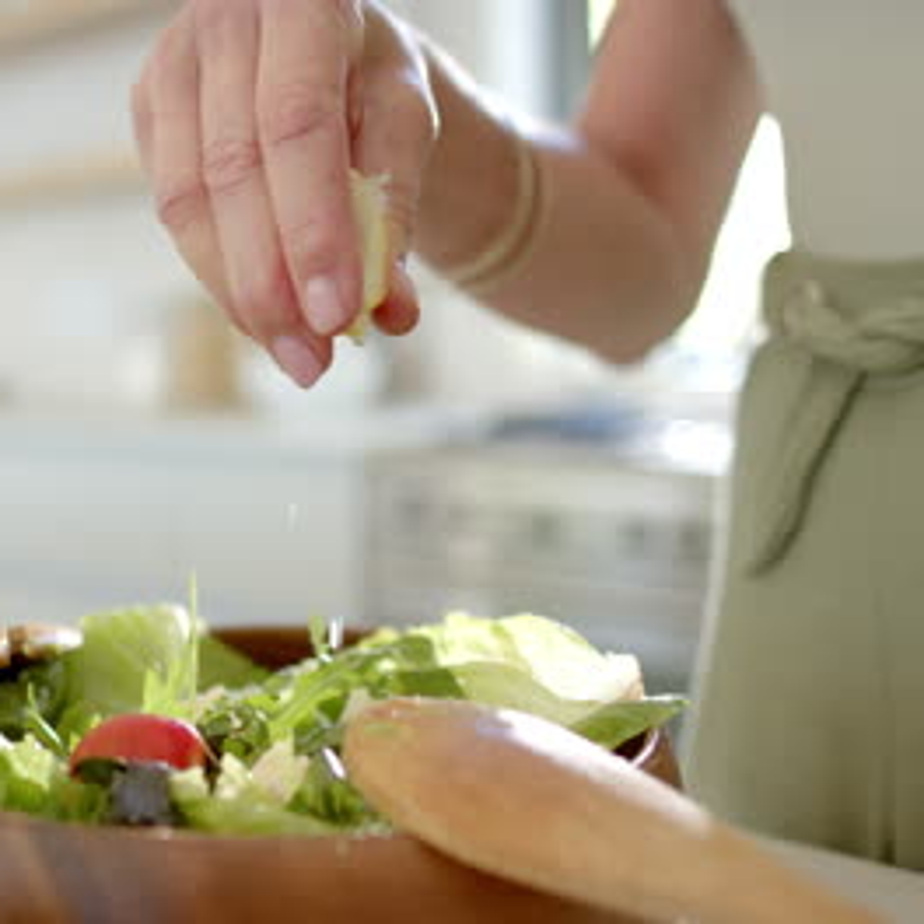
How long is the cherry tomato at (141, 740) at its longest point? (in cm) 3.3
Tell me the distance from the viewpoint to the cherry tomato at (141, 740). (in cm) 56.5
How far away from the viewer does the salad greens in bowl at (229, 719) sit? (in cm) 62.3
